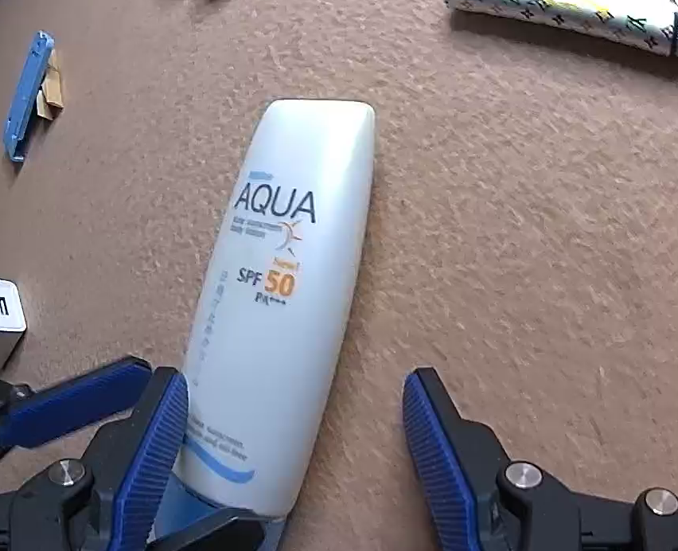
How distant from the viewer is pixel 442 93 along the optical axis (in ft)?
0.409

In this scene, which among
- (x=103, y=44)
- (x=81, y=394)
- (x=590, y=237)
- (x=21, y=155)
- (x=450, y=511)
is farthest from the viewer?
(x=21, y=155)

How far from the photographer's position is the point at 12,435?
0.124 m

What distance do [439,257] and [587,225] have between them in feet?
0.126

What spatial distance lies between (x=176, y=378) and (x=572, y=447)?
9.4 cm

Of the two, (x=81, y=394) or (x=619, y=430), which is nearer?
(x=619, y=430)

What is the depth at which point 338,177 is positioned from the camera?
0.116 m

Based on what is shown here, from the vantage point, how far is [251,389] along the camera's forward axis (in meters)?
0.112

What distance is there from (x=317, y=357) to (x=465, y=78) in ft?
0.270

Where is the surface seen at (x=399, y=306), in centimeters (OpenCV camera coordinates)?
(1.6, 0.8, 12.6)

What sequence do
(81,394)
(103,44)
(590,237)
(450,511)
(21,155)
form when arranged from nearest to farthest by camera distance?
(450,511) < (590,237) < (81,394) < (103,44) < (21,155)

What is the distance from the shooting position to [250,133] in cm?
15.5

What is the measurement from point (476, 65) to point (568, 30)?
28mm

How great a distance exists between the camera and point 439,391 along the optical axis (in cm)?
10.5

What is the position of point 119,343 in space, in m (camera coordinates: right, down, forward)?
(-0.085, 0.028, 0.177)

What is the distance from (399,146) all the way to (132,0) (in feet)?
0.571

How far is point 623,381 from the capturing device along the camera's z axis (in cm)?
9.7

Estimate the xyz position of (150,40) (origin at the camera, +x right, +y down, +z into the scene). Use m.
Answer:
(-0.084, -0.106, 0.190)

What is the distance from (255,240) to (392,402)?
0.054 meters

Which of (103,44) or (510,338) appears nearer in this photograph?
(510,338)

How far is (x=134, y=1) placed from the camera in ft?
0.662

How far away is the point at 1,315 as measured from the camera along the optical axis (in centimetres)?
20.7

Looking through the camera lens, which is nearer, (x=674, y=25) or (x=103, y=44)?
(x=674, y=25)
